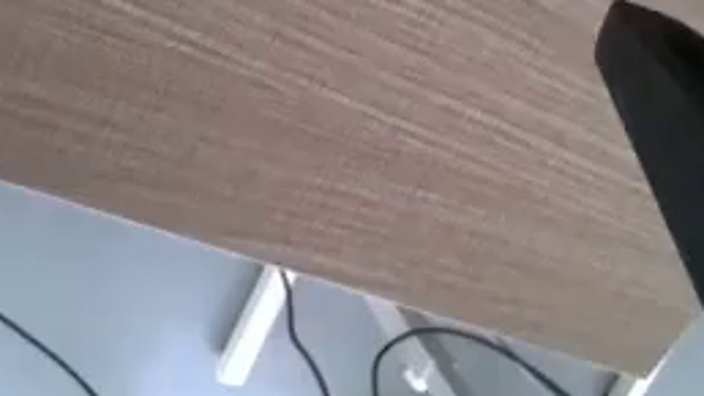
How far away does the spot at (402, 99) sit from the point where this was shot, in millimetres? Digits only. -> 294
Tell me the distance from the camera to the spot at (407, 129). Measure in millimetres. Digits only. -> 301
Give me the range from the camera to the spot at (246, 118). Measure in millimetres. Digits only. -> 273
In terms of distance to the camera, which is greater: the spot at (697, 66) or the spot at (42, 102)? -> spot at (42, 102)
